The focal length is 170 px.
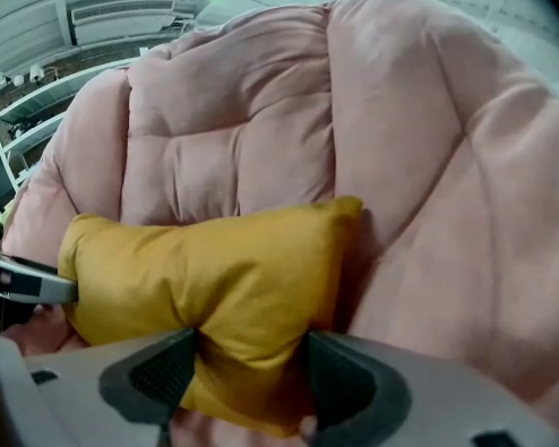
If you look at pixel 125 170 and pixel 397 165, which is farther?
pixel 125 170

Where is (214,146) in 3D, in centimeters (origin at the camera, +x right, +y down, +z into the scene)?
(-8.5, -10.7, 21.5)

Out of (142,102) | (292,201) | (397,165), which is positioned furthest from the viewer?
(142,102)

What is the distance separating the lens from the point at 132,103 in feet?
0.67

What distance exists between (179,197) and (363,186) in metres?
0.22

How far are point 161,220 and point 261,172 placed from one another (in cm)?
16.8

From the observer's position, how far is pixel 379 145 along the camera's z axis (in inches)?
4.74

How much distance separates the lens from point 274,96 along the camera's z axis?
0.19 metres

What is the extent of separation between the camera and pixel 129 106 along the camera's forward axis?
0.21 m

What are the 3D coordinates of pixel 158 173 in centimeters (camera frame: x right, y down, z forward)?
(-17.5, -8.0, 21.4)

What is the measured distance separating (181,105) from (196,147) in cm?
7.0

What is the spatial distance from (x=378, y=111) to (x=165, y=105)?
27.4 cm

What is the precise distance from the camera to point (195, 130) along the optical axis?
22.3 centimetres

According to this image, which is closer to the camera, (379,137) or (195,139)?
(379,137)

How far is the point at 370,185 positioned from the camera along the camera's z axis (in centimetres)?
12.8

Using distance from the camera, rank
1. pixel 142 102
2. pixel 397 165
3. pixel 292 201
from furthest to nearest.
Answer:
pixel 142 102
pixel 292 201
pixel 397 165

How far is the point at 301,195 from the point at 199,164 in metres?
0.14

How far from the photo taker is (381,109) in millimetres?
115

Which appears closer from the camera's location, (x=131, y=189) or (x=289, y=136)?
(x=289, y=136)

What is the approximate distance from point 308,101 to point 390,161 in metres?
0.13

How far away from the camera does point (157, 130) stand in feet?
0.72

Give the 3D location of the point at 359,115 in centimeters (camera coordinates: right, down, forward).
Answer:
(7.1, -9.3, 13.6)

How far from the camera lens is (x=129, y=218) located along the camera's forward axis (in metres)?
0.21
